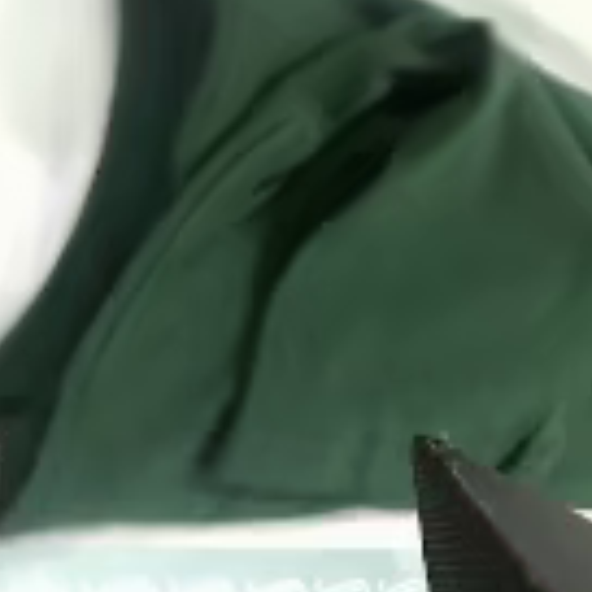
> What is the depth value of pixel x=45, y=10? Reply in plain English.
Pixel x=45, y=10 appears at a camera distance of 262 millimetres.
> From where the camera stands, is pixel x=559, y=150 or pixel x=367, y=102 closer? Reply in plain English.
Of pixel x=559, y=150 and pixel x=367, y=102, the camera is closer to pixel x=367, y=102.
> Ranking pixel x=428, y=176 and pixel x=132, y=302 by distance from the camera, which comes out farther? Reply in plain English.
Out of pixel x=428, y=176 and pixel x=132, y=302, the one further from the camera is pixel x=428, y=176.
